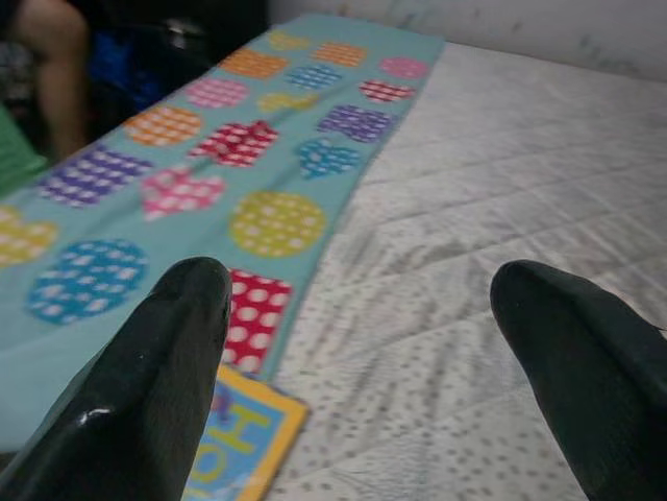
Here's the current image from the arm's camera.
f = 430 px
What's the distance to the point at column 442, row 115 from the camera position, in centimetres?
Around 88.6 cm
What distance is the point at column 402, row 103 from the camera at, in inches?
Around 35.7 in
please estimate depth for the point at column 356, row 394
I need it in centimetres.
Around 42.4 cm
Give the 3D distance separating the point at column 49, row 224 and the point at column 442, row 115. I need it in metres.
Around 0.729 m
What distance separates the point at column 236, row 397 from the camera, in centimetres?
Around 40.0 cm
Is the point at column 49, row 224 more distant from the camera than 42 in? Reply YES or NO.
NO
